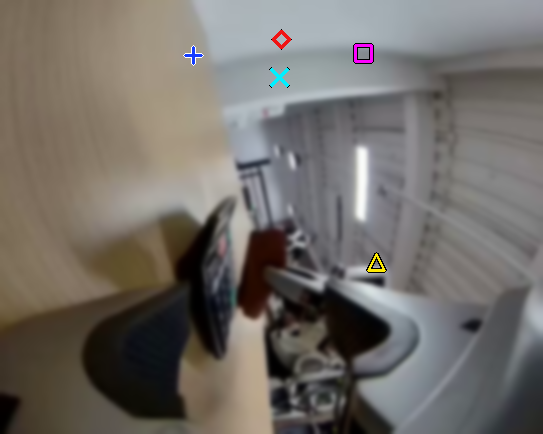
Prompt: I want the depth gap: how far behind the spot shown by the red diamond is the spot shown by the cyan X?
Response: My estimate is 38.0 centimetres.

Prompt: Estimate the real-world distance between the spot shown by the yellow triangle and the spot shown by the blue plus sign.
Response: Approximately 406.6 centimetres.

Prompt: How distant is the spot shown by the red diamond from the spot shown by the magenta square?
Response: That's roughly 79.4 centimetres.

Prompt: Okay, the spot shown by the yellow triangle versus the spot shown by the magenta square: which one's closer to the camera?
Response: The spot shown by the magenta square is nearer the lens.

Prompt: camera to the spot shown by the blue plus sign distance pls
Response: Close to 29.8 centimetres.

